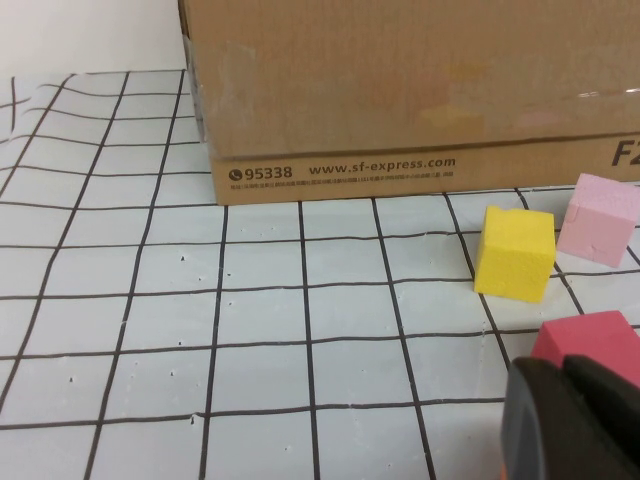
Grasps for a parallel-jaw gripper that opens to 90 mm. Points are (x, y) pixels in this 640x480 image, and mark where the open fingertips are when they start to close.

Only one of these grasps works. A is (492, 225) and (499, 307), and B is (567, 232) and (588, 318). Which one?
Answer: A

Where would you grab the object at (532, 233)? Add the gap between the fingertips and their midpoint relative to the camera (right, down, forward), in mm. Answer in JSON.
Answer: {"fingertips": [[457, 256], [563, 275]], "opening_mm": 60, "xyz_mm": [113, 10, 355]}

